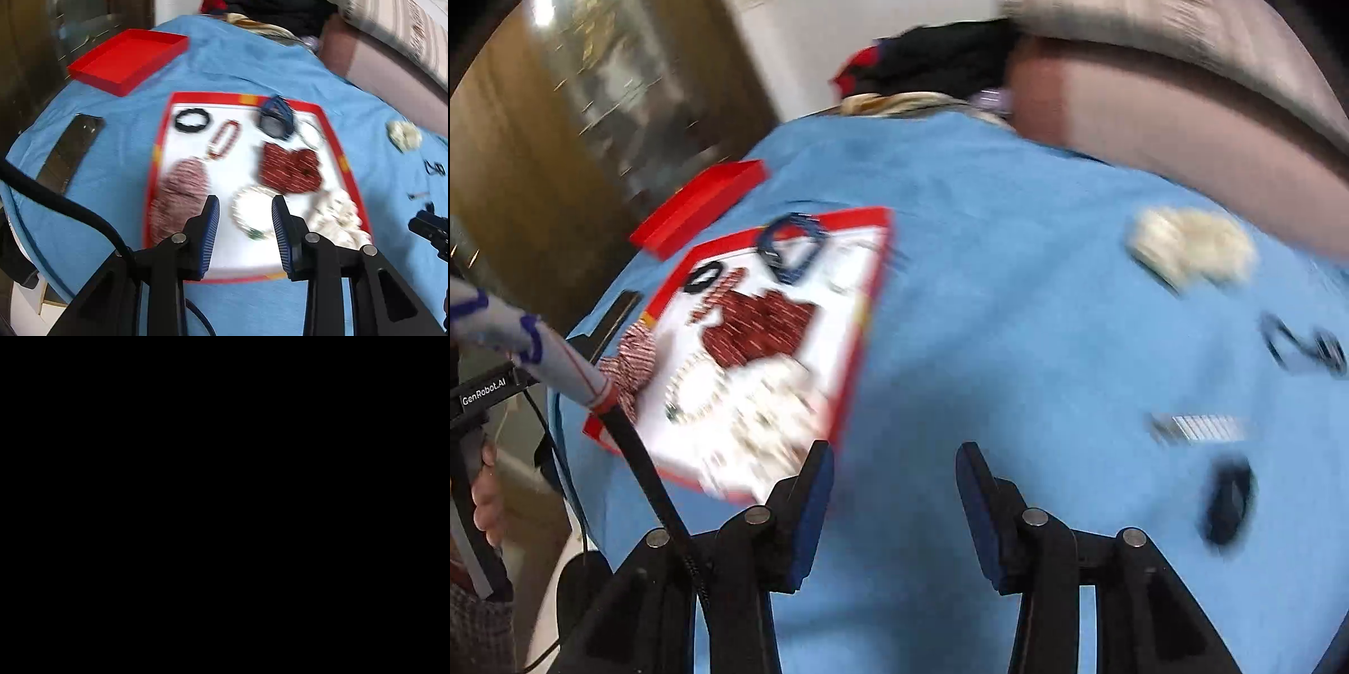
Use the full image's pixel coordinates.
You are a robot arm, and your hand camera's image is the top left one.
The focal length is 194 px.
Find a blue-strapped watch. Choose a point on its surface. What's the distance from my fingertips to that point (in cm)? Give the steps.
Where the fingertips would meet: at (246, 200), depth: about 13.1 cm
Blue-strapped watch: at (276, 122), depth: about 27.6 cm
Forward = object depth - fingertip depth = 27.6 - 13.1 = 14.5 cm
Right of the fingertips: about 4.2 cm
Down from the fingertips: about -7.4 cm
Distance = sqrt(forward^2 + right^2 + down^2) = sqrt(14.5^2 + 4.2^2 + (-7.4)^2) = 16.8 cm
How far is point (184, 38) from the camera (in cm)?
40.9
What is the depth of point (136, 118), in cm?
27.1
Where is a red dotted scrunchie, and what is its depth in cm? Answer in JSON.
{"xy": [290, 171], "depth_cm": 22.9}
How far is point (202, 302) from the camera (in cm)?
14.7
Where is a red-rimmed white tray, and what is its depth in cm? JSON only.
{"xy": [339, 157], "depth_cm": 28.3}
